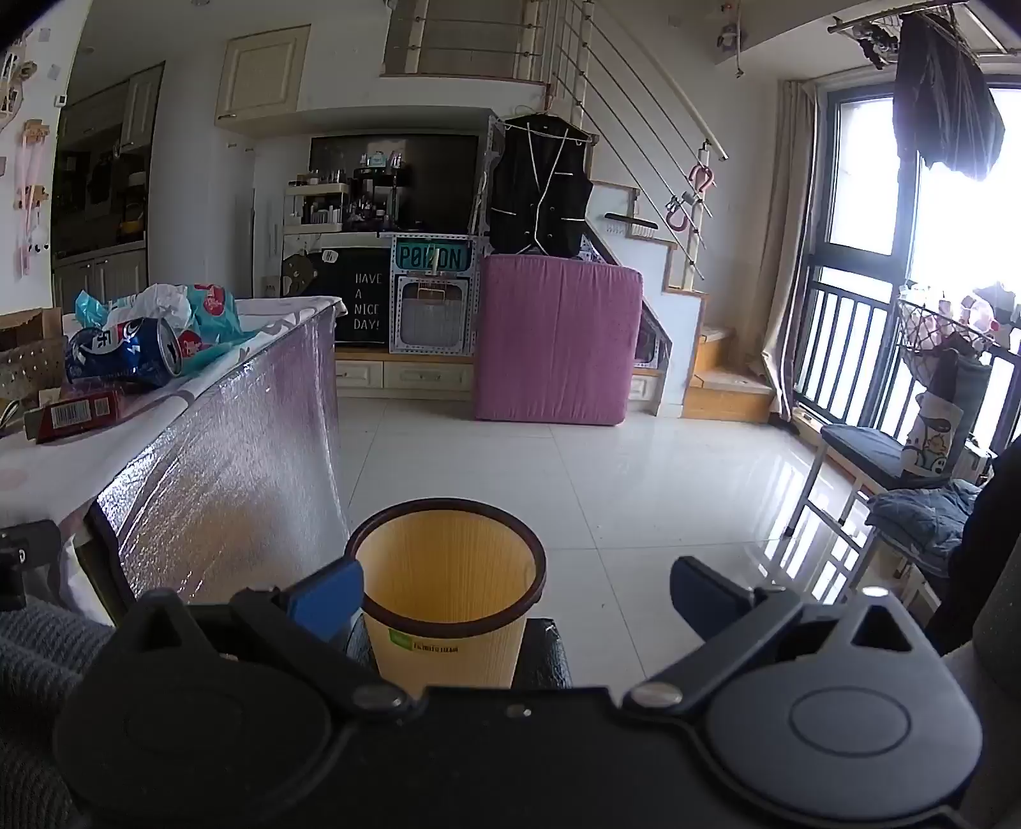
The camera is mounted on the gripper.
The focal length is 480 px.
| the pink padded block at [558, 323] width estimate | 29.1 in |
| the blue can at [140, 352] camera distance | 11.4 in |
